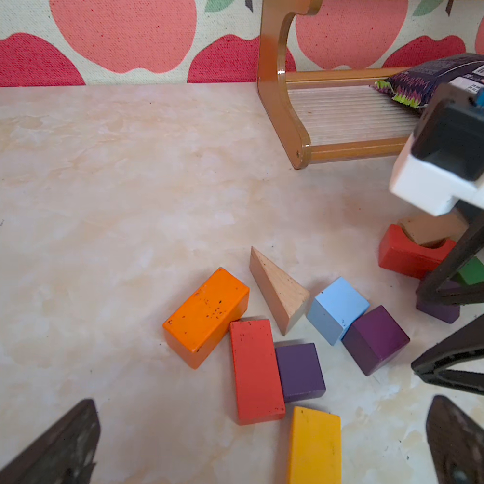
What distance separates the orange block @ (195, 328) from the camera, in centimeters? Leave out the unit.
21.4
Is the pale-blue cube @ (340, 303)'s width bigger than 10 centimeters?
nope
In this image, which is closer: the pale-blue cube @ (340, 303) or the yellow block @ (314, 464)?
yellow block
